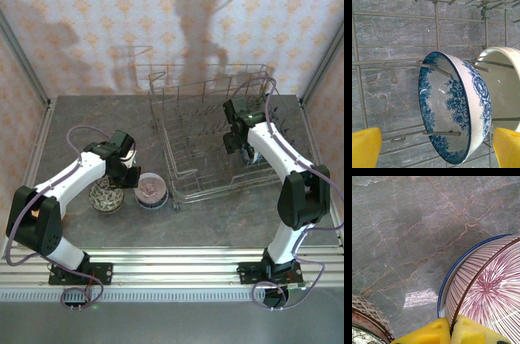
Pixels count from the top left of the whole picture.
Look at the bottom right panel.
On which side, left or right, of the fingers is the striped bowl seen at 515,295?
right
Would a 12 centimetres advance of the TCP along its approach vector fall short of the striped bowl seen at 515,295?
no
